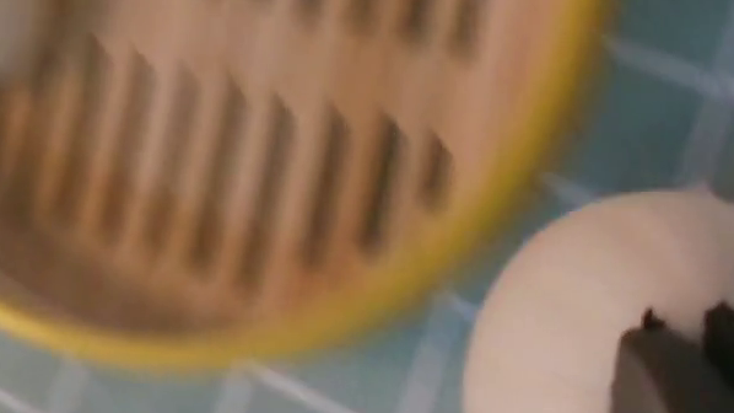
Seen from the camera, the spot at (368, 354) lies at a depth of 314 millimetres.
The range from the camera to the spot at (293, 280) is 280 millimetres.
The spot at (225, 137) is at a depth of 288 millimetres.
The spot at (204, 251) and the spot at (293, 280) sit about 26 millimetres from each other.
